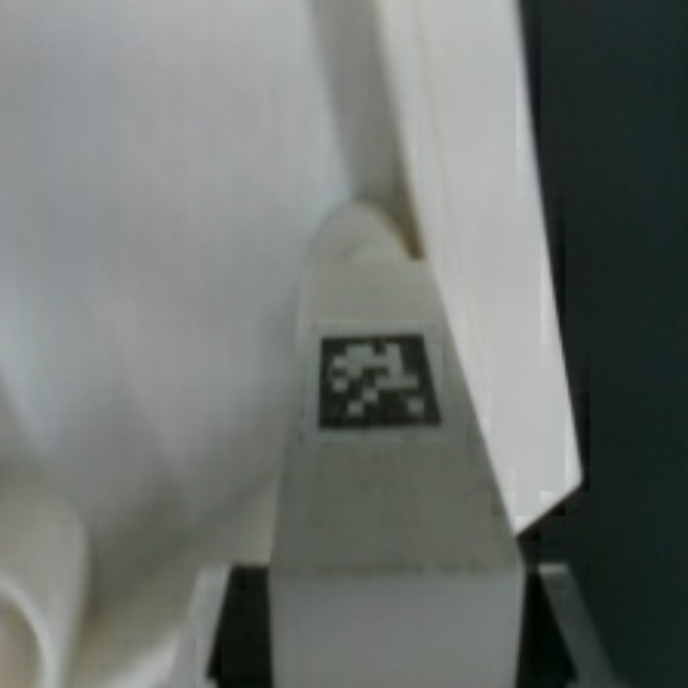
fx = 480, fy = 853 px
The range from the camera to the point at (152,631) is 15.6 centimetres.
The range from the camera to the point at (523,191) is 11.6 centimetres.
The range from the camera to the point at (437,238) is 11.7 centimetres.
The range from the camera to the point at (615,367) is 16.0 centimetres.
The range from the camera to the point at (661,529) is 17.5 centimetres.
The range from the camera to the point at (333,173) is 13.8 centimetres.
